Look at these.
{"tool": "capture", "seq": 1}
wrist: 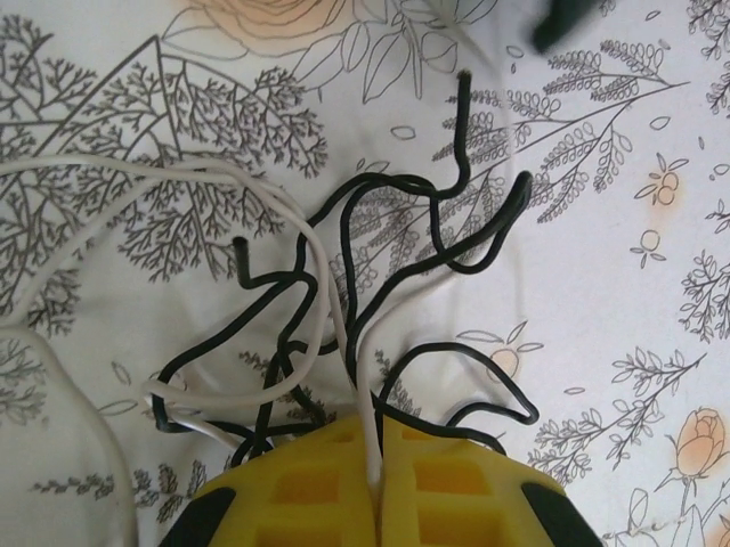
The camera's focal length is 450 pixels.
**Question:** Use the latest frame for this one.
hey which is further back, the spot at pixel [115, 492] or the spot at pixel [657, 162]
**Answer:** The spot at pixel [657, 162]

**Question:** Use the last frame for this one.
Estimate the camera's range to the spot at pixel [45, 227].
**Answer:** About 8.1cm

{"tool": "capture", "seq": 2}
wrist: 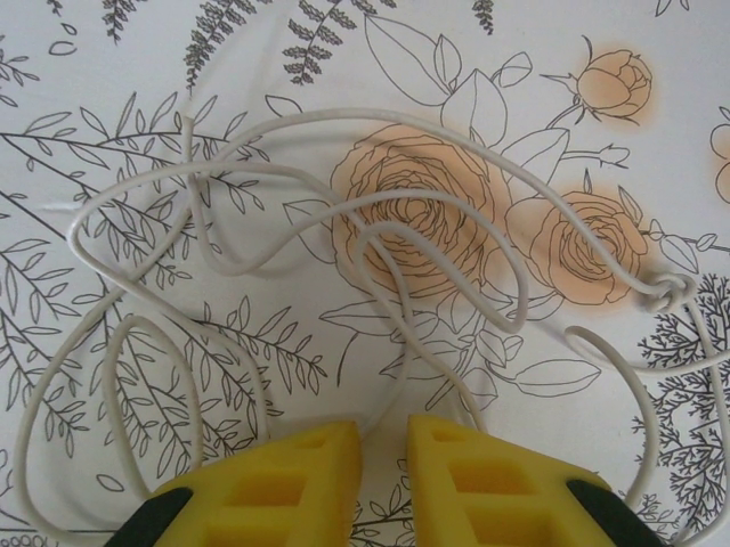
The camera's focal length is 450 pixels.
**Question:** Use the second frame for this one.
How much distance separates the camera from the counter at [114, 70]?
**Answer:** About 9.1cm

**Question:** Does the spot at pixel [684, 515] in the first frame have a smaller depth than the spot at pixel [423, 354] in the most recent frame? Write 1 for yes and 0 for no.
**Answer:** 0

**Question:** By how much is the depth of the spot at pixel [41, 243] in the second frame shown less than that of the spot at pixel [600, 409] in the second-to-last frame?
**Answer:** 2.3cm

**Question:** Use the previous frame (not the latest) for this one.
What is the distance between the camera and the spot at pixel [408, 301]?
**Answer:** About 9.8cm

